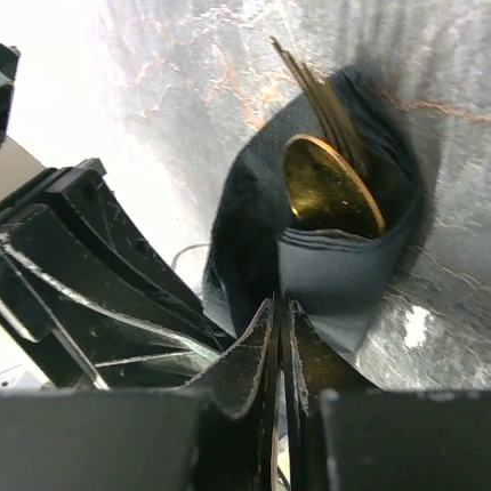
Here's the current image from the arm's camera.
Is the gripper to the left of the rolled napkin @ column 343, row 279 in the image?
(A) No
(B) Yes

(B) Yes

